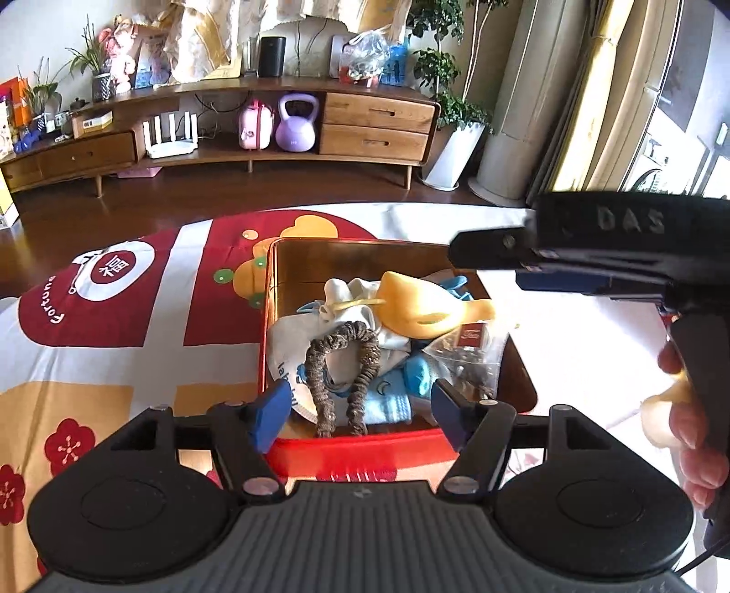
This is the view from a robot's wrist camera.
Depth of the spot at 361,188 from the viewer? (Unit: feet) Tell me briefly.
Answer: Looks like 5.1 feet.
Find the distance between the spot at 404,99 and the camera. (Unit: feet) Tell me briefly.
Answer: 4.2 feet.
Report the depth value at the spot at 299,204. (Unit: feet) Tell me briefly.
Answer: Looks like 4.6 feet.
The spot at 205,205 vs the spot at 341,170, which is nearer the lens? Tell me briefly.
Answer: the spot at 205,205
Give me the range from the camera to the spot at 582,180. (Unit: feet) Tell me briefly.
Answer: Estimated at 4.5 feet.
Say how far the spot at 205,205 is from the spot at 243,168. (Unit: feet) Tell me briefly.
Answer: About 1.2 feet apart.
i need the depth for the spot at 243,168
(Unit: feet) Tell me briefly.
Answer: Estimated at 5.1 feet.
